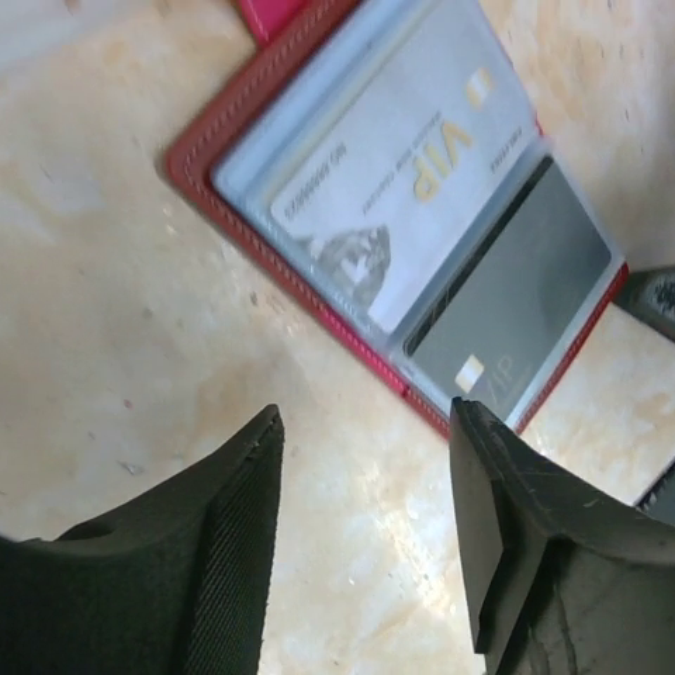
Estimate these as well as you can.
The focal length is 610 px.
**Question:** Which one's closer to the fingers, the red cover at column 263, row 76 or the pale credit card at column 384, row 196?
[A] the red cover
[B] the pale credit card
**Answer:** [B]

